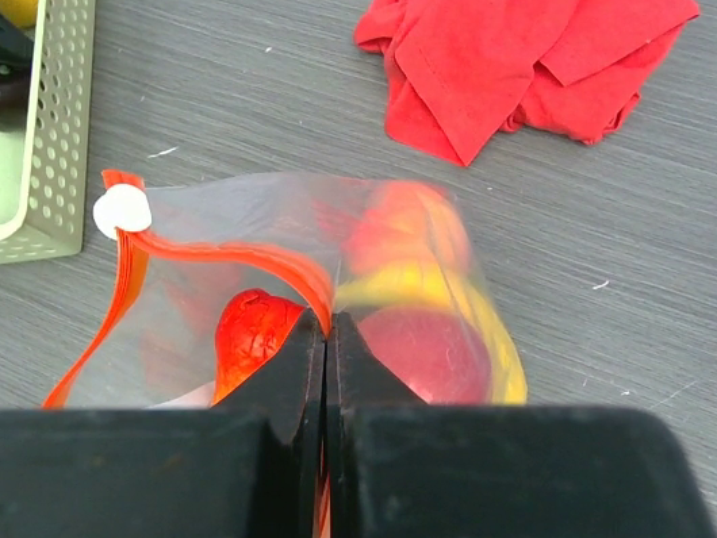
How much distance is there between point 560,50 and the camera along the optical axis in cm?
34.6

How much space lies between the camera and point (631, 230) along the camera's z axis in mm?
382

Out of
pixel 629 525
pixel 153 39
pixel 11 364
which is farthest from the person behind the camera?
pixel 153 39

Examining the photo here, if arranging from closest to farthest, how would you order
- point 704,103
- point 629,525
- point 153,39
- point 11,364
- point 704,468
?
point 629,525 < point 704,468 < point 11,364 < point 704,103 < point 153,39

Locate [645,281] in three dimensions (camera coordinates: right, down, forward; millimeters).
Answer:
(197, 9, 372)

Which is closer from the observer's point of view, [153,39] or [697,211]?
[697,211]

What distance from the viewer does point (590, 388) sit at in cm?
35.5

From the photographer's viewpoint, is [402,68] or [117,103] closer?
[402,68]

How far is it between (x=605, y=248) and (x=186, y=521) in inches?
15.55

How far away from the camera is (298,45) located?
0.437 metres

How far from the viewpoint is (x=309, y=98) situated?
1.388ft

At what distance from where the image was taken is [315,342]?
0.385 ft

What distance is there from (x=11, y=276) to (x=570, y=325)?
0.413 m

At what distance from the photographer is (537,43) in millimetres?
340

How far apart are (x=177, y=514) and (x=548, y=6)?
371mm

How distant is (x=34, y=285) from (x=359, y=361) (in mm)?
379

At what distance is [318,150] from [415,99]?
3.27 inches

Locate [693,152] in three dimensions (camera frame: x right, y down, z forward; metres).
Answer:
(0.245, -0.086, 0.395)

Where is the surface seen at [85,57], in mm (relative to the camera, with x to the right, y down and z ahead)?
(-228, -177, 428)

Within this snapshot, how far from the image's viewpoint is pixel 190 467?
32 mm

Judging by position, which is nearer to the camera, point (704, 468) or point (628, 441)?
point (628, 441)

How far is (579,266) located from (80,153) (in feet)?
1.261

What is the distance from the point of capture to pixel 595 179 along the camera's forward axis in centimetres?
39.3
